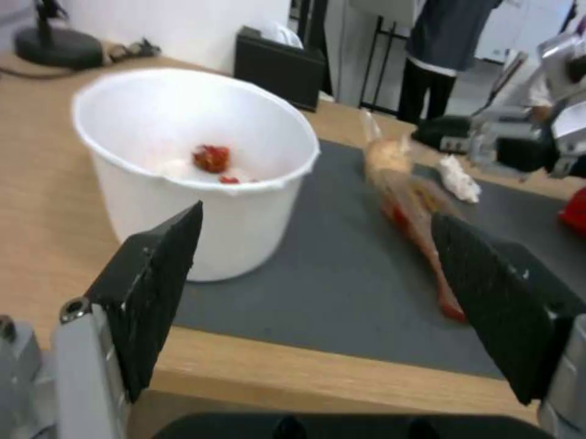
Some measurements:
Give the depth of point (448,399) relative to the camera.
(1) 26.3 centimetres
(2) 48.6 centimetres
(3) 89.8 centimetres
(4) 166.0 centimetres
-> (1) 26.3 centimetres
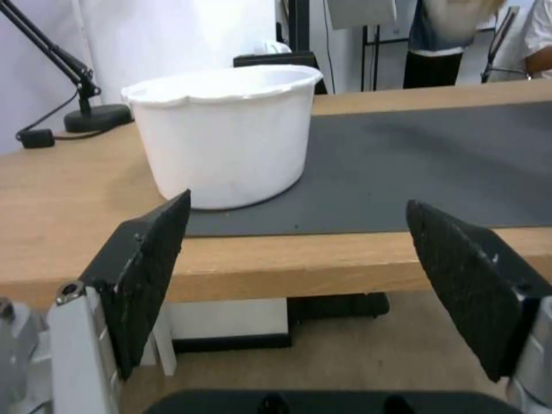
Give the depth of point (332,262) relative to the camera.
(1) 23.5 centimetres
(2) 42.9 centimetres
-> (1) 23.5 centimetres
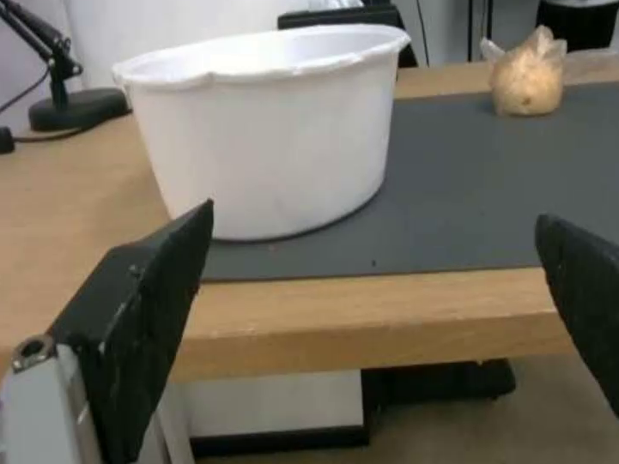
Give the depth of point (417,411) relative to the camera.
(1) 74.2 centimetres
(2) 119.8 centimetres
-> (2) 119.8 centimetres
